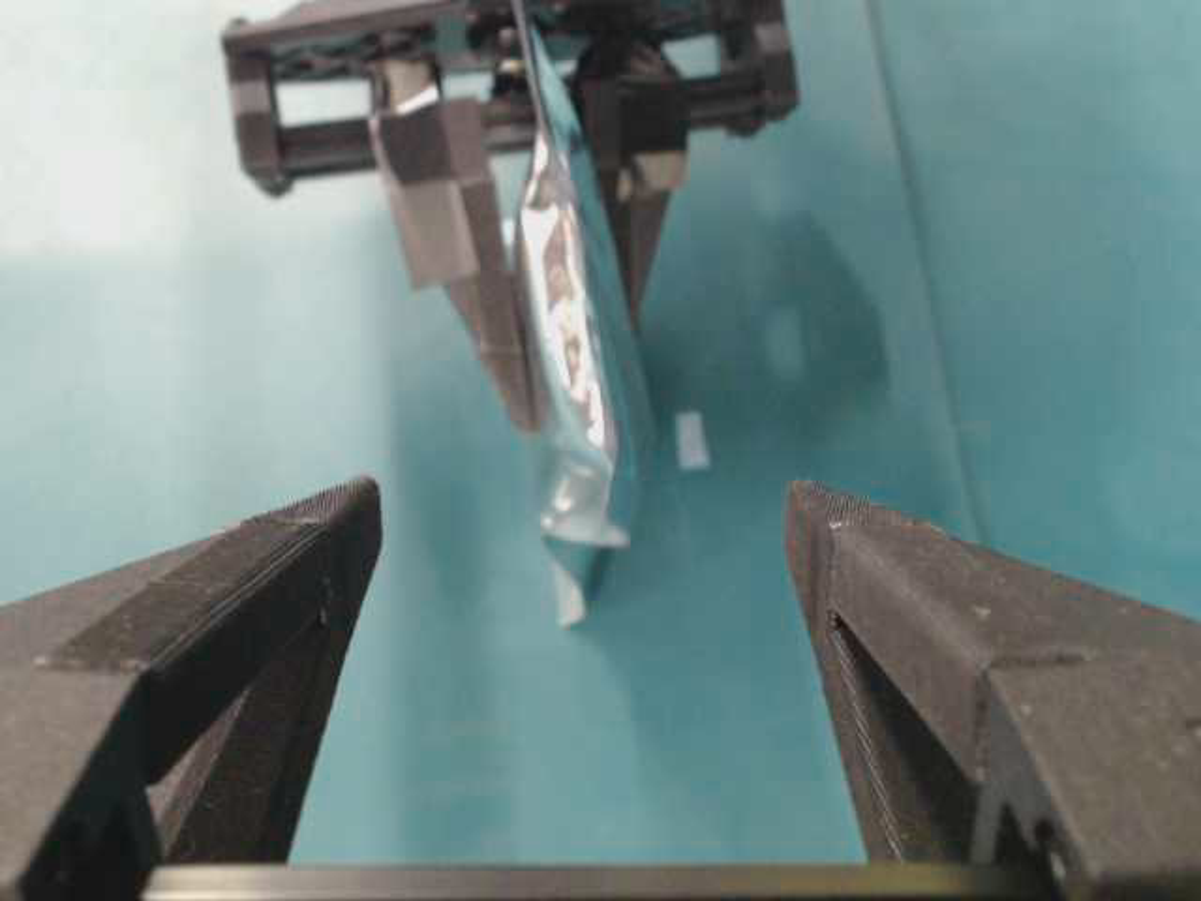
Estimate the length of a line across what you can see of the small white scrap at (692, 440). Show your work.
True size: about 1.9 cm
Endpoints: (690, 411), (694, 469)
Size in pixels = sqrt((694 - 690)^2 + (469 - 411)^2) = 58 px
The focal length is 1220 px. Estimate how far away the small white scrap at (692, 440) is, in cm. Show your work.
Distance = focal length * true size / size in pixels = 1220 * 1.9 / 58 = 40.0 cm
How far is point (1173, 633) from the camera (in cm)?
9.4
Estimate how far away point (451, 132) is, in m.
0.30
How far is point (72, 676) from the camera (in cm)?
9.1
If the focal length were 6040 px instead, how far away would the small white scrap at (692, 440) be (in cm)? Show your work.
Distance = focal length * true size / size in pixels = 6040 * 1.9 / 58 = 197.9 cm
